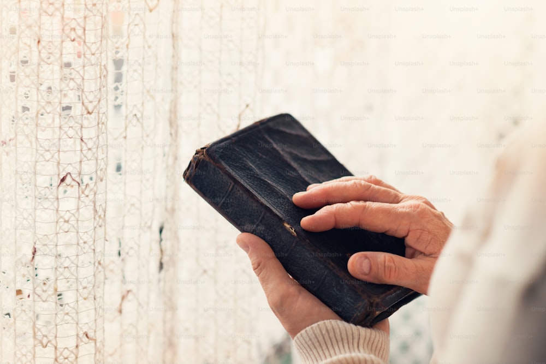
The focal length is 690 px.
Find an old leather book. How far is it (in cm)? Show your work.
Pixel: (273, 217)
Endpoints: (224, 137), (388, 315)
Size in the image = √((388 − 224)² + (315 − 137)²) = 242 px
True size ≈ 16.5 cm
Depth = focal length × true size ÷ size in the image = 690 × 16.5 ÷ 242 = 47.0 cm
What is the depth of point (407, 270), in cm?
46.5
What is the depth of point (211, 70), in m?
0.643
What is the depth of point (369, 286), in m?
0.454
